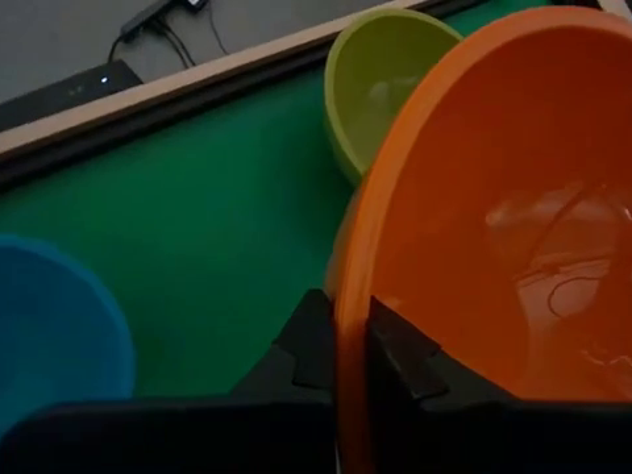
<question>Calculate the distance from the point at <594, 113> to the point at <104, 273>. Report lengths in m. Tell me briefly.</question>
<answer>0.306 meters or so.</answer>
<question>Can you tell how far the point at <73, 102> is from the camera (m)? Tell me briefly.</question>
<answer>0.327 meters, roughly.</answer>
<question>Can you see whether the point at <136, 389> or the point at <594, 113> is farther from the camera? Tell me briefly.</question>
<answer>Farther: the point at <136, 389></answer>
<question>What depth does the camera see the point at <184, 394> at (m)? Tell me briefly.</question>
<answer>Depth: 0.310 meters.</answer>
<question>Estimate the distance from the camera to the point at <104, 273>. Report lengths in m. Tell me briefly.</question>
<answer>I'd say 0.307 meters.</answer>
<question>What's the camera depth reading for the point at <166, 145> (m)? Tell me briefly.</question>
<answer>It's 0.347 meters away.</answer>
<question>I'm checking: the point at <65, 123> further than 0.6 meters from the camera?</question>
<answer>no</answer>
